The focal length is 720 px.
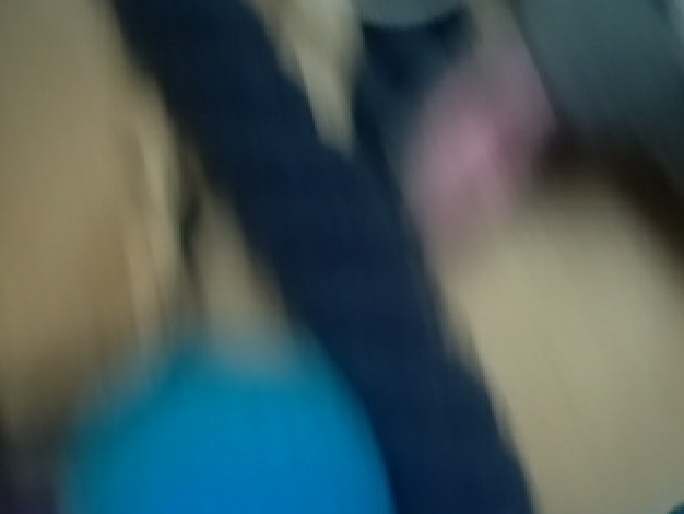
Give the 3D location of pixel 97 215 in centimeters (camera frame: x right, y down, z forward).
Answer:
(-3.7, -0.6, 10.8)

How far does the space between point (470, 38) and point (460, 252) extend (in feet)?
0.109

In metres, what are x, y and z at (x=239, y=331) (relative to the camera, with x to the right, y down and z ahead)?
(-0.016, 0.011, 0.109)

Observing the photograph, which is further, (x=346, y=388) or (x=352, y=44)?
(x=352, y=44)

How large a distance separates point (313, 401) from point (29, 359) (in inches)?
1.96

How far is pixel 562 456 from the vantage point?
0.365 feet

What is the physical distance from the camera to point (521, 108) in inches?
3.72

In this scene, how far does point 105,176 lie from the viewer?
10.9 cm

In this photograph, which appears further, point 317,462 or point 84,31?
point 84,31

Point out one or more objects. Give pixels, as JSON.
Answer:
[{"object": "rope", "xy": [363, 311]}]

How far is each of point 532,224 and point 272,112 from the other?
4.7 centimetres

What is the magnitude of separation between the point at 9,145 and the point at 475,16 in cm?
7.1

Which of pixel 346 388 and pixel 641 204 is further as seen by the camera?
pixel 641 204

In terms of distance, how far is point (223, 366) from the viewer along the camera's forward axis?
0.261 feet

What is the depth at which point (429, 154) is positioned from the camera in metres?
0.094

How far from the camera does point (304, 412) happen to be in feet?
0.261

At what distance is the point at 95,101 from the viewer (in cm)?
11.0

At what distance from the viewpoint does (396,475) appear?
0.280 ft
